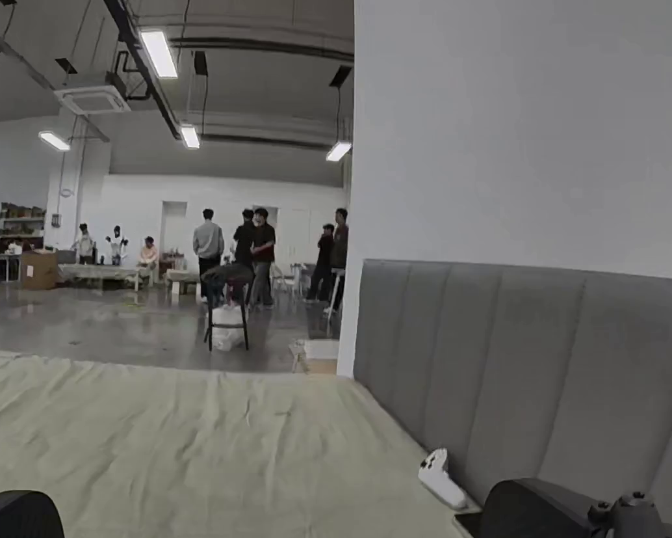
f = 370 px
distance from camera to the surface at (461, 267)? Use a full sentence.
=> The camera is separated from the surface at (461, 267) by 0.66 meters.
distance from camera to the surface at (291, 180)? Use a full sentence.
=> The camera is separated from the surface at (291, 180) by 7.87 meters.
distance from camera to the surface at (432, 298)? Use a full sentence.
=> The camera is separated from the surface at (432, 298) by 0.73 meters.
